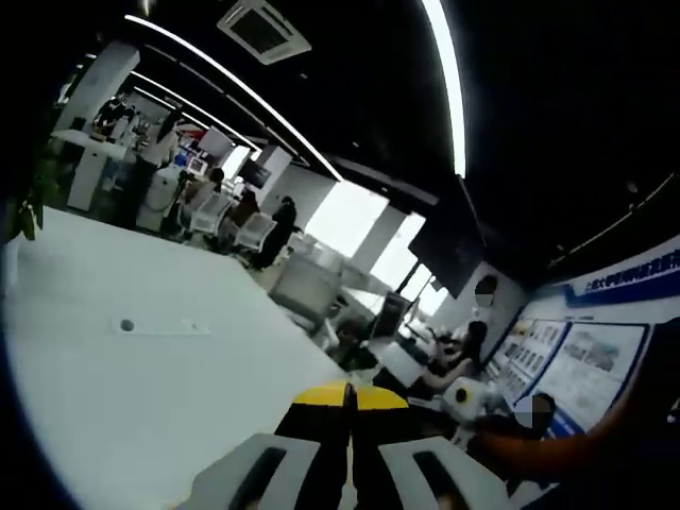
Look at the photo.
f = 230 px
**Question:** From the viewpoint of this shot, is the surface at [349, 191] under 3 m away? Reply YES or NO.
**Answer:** NO

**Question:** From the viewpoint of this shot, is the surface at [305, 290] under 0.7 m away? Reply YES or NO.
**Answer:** NO

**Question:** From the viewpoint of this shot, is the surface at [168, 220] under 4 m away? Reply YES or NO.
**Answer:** YES

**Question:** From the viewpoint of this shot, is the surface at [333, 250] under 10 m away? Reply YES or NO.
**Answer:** YES

